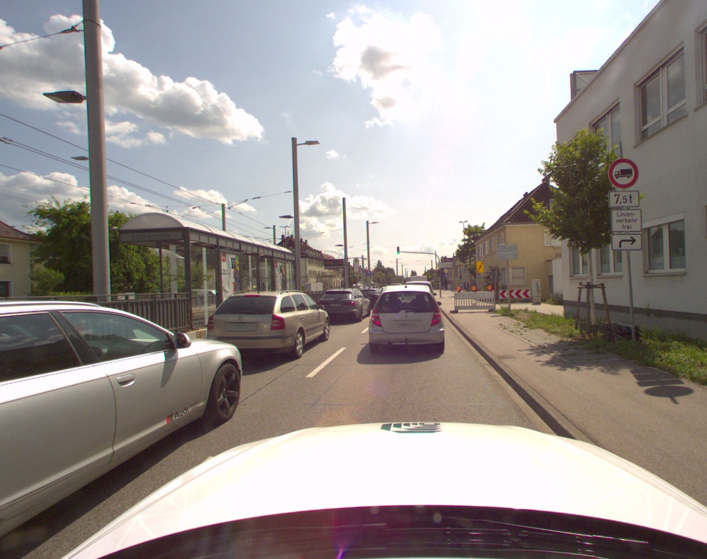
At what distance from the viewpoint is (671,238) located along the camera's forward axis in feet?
35.1

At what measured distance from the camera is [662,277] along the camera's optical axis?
419 inches

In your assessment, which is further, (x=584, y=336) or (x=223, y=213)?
(x=223, y=213)

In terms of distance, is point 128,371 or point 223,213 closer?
point 128,371

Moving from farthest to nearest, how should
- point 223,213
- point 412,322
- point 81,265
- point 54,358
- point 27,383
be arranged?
point 81,265
point 223,213
point 412,322
point 54,358
point 27,383

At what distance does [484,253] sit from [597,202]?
28.6m

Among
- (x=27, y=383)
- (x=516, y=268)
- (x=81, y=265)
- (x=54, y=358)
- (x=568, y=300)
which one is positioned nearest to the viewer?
(x=27, y=383)

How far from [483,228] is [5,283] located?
44.5 m

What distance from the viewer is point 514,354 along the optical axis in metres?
6.94

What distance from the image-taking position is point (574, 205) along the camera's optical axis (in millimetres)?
8502

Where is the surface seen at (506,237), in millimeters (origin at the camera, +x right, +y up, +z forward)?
(12297, 3313, 27582)

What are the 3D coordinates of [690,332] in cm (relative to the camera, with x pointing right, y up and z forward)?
(799, -123, 751)

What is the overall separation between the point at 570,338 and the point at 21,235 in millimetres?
41365

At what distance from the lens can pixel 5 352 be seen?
2809 mm

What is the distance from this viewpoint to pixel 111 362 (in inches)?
119

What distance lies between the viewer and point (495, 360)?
6.51m

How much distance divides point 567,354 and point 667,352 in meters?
1.57

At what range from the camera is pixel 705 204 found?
29.2 ft

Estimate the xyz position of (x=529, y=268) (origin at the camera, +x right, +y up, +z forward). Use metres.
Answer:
(14.13, 0.90, 27.18)

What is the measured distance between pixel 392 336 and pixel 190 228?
19.7 ft

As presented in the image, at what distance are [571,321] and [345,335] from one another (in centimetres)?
713

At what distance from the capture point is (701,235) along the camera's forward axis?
900 centimetres

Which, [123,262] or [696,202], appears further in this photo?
[123,262]
